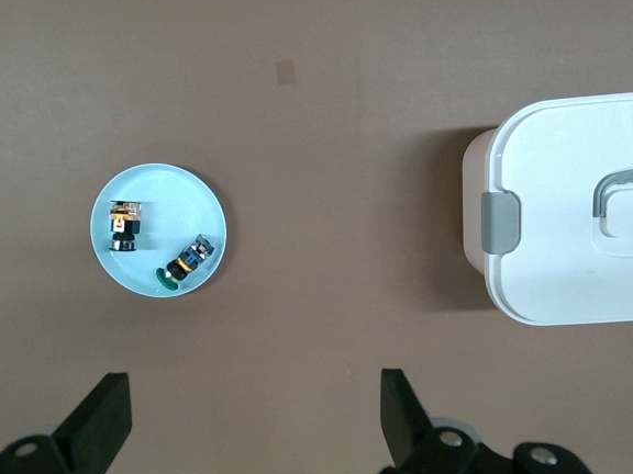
> To get the orange switch centred in the shot as soon as possible, should the camera turn right or left?
Left.
> Scanning this image left to right, as in English, would you reach the white box located at (561, 225) before or after the centre?
After.
> If I push the orange switch from its right side, will it move toward the centre or away from the centre of the photo?
Away from the centre.
